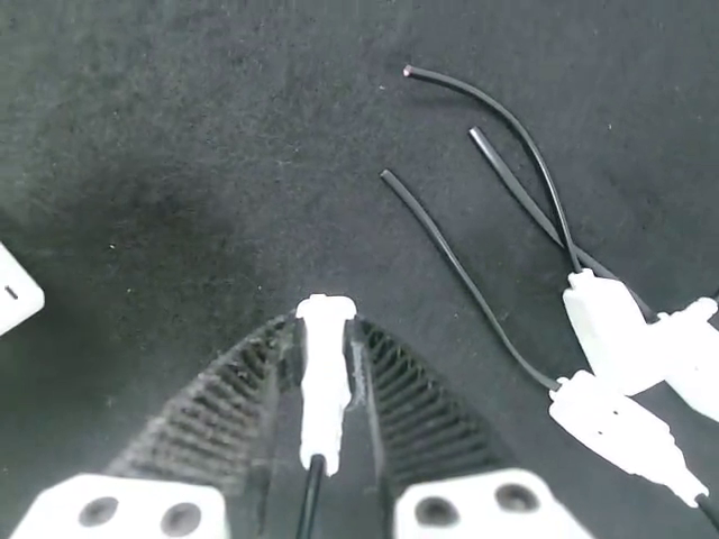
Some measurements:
Report the point-to-point distance between the cloth located at column 170, row 135 and the thin white plug located at column 322, row 386. Report lengths in cm. Write numbers in words.
fourteen centimetres
In this picture, how far from the camera is the cloth located at column 170, row 135 (cm)? Write numbers in words.
twenty-one centimetres
Tell me the distance between point column 439, row 89 and point column 379, row 247. Report lengths in cm. Write numbers in words.
seven centimetres
Tell me how far into the scene the thin white plug located at column 322, row 386 sits, measured from the camera. Report lengths in cm. Write numbers in words.
twelve centimetres
Where along the depth axis is point column 379, row 247, counting from the camera (cm)? Write numbers in words.
twenty-three centimetres
what depth is point column 260, row 104 at
Report lengths in cm. Write numbers in words.
twenty-one centimetres
distance from camera to point column 167, row 167 (cm)? Write numbers in words.
twenty-one centimetres
Point column 296, row 176 is how far from the camera (cm)? Write numbers in words.
twenty-two centimetres
